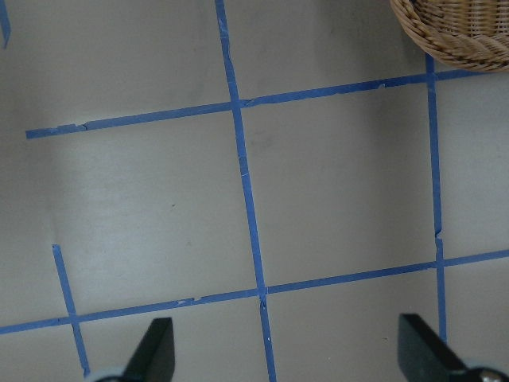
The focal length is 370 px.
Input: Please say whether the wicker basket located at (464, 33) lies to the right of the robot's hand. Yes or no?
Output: yes
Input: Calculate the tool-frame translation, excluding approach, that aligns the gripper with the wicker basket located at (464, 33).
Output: It's 8.9 inches right and 8.2 inches up.
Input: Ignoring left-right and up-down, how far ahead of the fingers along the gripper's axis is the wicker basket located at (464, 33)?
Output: 11.3 inches ahead.
